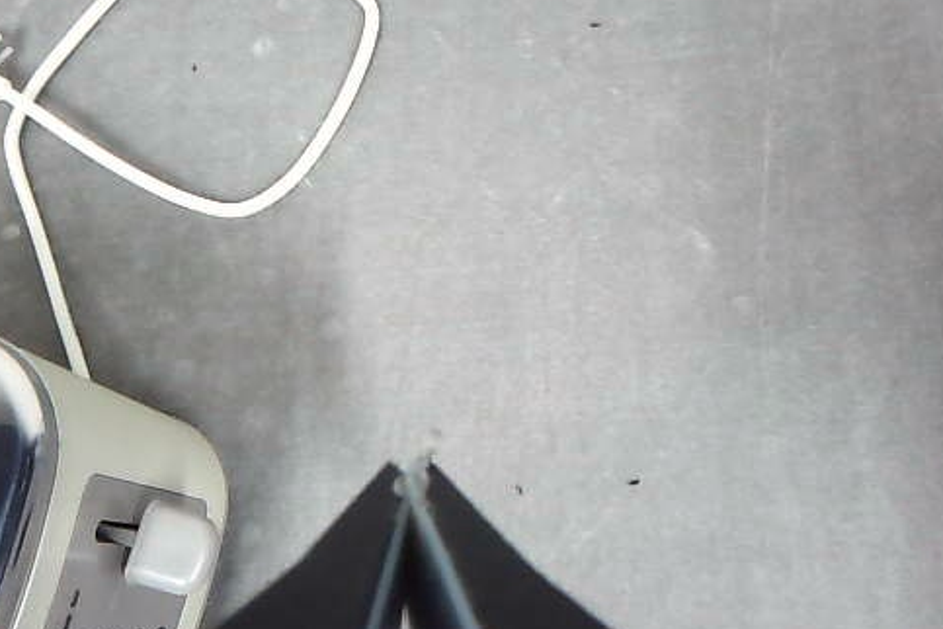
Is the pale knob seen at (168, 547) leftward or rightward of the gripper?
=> left
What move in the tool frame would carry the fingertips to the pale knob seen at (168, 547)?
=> left: 3.2 in, down: 3.9 in, forward: 4.6 in
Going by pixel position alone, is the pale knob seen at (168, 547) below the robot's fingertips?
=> yes
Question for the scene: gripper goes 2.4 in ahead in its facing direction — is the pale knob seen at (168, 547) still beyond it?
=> yes
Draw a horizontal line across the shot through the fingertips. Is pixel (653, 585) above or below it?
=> below
